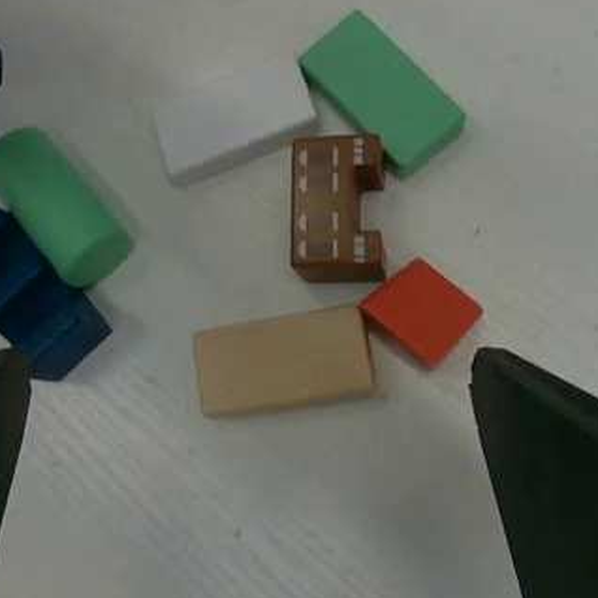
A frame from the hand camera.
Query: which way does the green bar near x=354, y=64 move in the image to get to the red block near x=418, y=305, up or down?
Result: down
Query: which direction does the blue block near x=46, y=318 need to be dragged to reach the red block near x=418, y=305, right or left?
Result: right
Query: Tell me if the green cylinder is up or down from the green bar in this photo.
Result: down
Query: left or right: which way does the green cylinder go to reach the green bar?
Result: right
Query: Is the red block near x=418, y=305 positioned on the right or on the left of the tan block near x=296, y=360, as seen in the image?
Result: right
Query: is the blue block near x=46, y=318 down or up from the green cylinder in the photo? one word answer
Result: down
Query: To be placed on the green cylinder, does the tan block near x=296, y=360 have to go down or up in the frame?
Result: up
